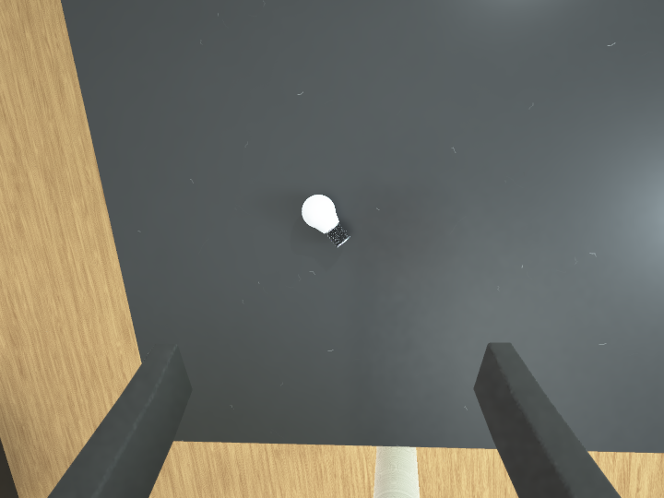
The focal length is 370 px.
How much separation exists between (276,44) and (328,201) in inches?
5.71

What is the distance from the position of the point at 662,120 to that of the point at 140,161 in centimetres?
45.5

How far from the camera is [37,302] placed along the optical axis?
4.185 feet

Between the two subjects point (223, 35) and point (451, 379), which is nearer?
point (223, 35)

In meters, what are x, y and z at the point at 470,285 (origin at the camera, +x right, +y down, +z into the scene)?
(0.127, 0.033, 0.337)

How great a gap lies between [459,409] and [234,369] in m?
0.235

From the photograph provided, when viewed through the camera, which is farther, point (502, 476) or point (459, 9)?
point (502, 476)

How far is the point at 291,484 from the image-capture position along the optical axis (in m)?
1.251

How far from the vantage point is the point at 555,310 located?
12.94 inches

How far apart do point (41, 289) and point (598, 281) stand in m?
1.547

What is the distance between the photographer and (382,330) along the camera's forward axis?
36.0 centimetres

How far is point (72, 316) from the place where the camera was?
1262 millimetres

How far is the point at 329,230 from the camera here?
0.325 metres

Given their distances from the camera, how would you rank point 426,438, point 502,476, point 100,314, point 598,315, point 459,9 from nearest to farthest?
point 459,9 < point 598,315 < point 426,438 < point 502,476 < point 100,314

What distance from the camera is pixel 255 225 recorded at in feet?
1.180

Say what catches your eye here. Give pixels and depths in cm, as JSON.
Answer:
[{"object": "bulb", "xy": [324, 218], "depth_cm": 31.9}]

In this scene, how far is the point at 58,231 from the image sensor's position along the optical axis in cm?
120.2

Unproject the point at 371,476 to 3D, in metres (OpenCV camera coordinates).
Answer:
(0.127, 0.736, 1.192)
